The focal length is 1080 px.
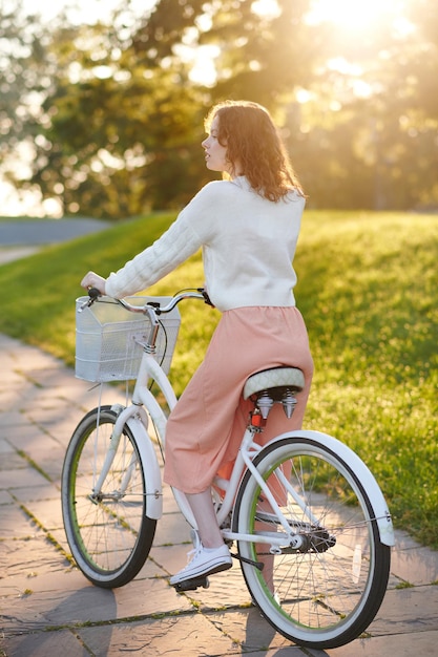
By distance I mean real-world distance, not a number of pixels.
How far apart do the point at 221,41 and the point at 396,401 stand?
11.7 m

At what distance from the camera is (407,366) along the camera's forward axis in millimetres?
8312

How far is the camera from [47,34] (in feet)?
166

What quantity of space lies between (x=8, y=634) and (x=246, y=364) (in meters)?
1.30

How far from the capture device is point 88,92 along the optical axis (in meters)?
21.4

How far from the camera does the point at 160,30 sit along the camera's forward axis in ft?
56.5

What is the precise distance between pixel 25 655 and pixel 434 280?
26.3 feet

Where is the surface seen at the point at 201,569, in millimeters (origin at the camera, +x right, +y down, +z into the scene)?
(-62, 831, 3711)

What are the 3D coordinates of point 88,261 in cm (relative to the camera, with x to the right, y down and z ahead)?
(-235, -120, 1944)

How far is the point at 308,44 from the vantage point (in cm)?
1686

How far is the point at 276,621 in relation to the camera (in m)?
3.66

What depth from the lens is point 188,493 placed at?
3725 millimetres

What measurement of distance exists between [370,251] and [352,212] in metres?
8.30

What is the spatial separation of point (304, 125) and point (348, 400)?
1574cm

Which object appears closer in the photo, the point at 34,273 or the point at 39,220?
the point at 34,273

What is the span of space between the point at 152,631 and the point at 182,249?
4.44 ft

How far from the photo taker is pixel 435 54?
16.4 m

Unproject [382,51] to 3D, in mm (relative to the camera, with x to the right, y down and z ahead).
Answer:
(2603, -4397, 17109)

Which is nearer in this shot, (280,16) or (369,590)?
(369,590)

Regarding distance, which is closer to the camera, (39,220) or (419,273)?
(419,273)

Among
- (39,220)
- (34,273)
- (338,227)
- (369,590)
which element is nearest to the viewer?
(369,590)

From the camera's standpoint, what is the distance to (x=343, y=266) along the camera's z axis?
1236cm

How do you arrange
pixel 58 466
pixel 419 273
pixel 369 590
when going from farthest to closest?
pixel 419 273
pixel 58 466
pixel 369 590
